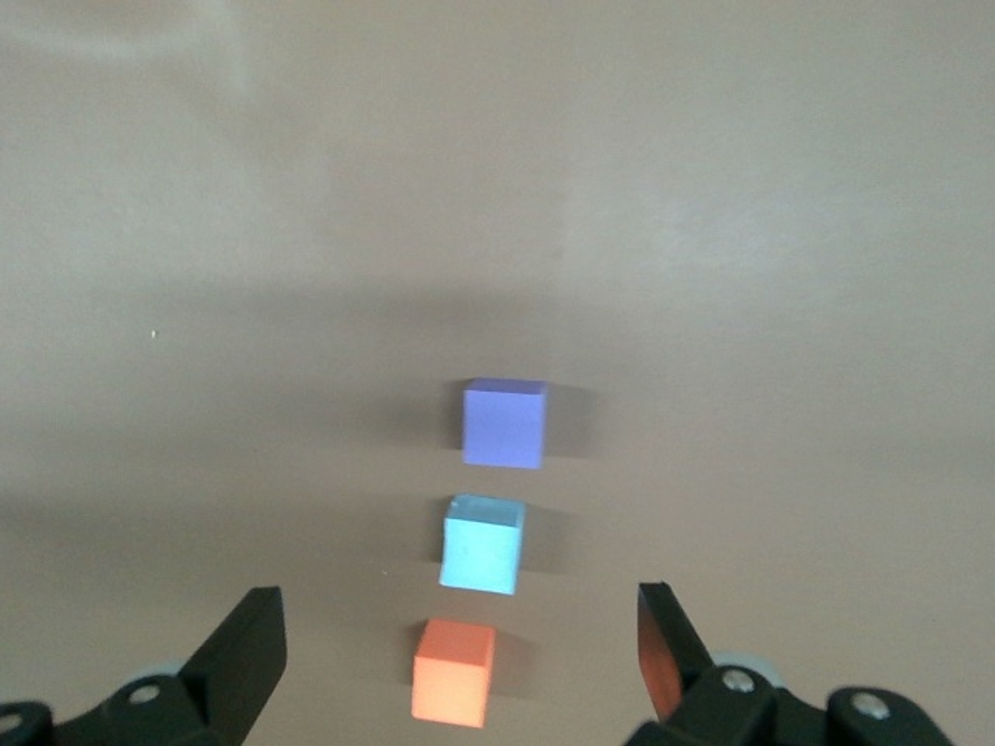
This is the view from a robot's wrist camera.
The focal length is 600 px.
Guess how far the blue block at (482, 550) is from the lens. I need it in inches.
Around 19.4in.
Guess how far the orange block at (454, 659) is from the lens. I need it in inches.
Around 20.6in.
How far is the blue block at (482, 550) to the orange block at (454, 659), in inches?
About 4.4in, straight-line.
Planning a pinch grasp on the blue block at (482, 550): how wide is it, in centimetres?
Roughly 6.1cm.
